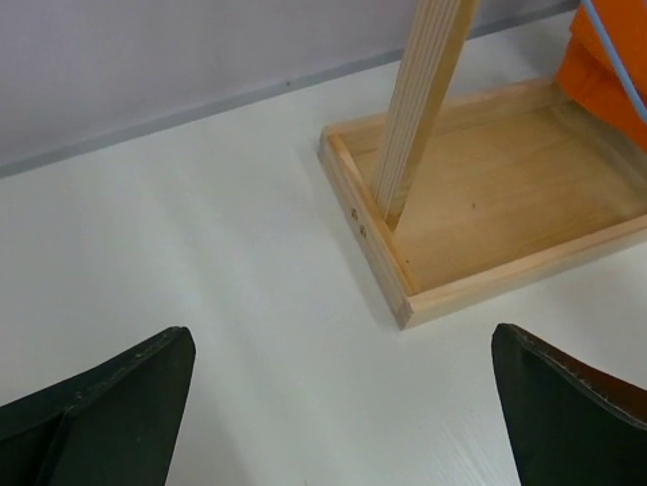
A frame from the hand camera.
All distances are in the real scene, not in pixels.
Question: So how far is point x=383, y=282 from point x=134, y=332?
Answer: Just about 24.7 centimeters.

Question: What's the range from the camera to point x=0, y=431?
Answer: Its depth is about 7.5 centimeters.

Question: Is the distance from the camera to point x=206, y=89 greater than the distance to point x=642, y=3?
Answer: yes

Question: For this image, determine the depth of point x=134, y=332.
Answer: Around 50.0 centimeters.

